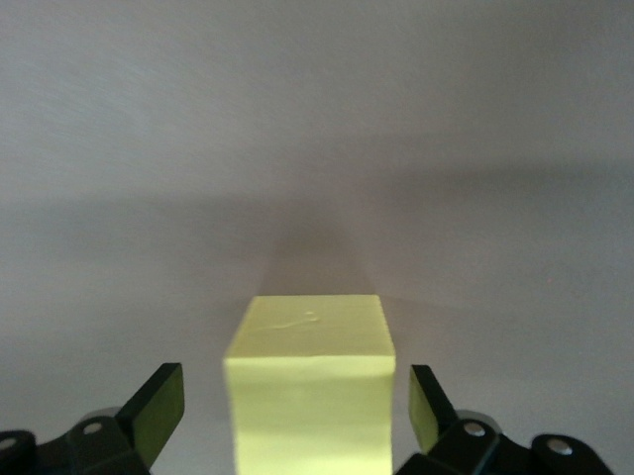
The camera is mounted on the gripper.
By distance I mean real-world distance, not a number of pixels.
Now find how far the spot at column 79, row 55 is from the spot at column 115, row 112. Looks like 2.7 cm.
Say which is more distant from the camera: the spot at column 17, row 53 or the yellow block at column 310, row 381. the spot at column 17, row 53
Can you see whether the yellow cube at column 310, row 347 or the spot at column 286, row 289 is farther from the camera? It would be the spot at column 286, row 289.
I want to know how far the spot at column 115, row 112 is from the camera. Roughly 17.4 cm.
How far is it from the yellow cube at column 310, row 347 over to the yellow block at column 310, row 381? About 1.2 cm, straight-line.
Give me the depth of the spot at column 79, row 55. That's 16.9 cm.
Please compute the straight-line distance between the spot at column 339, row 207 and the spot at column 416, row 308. It's about 6.5 cm.
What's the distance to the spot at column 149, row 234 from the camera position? It's roughly 18.9 cm from the lens.
